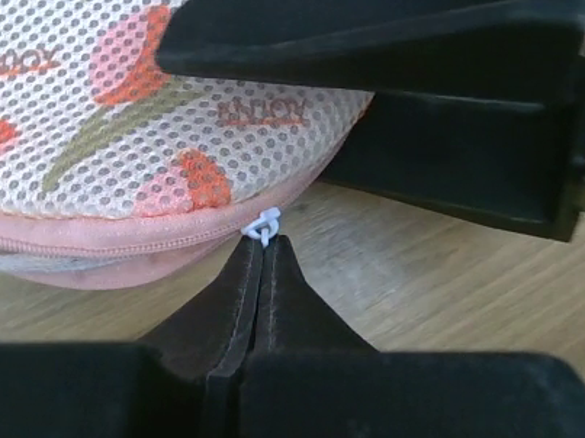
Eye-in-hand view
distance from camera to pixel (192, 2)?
Around 109 millimetres.

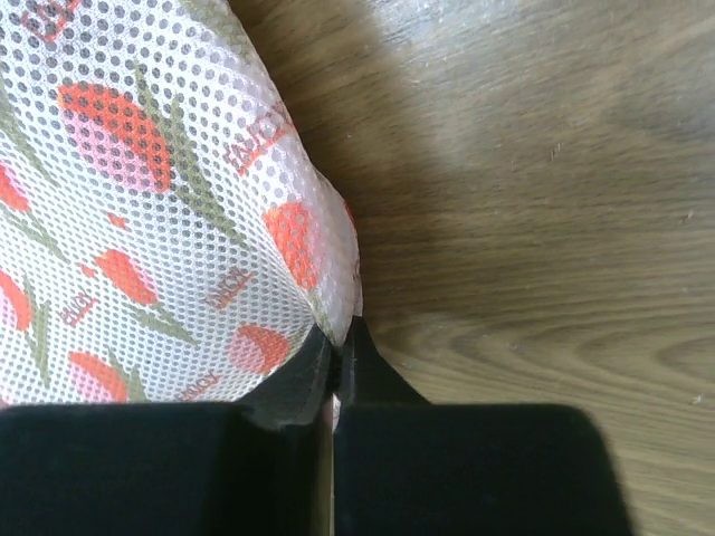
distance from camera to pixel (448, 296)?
Around 144 millimetres.

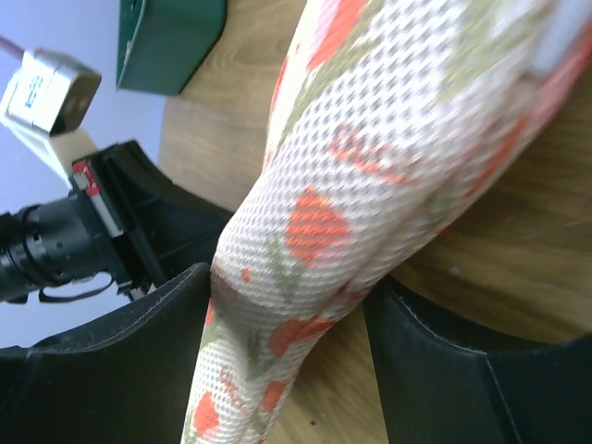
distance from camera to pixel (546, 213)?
Around 123 millimetres.

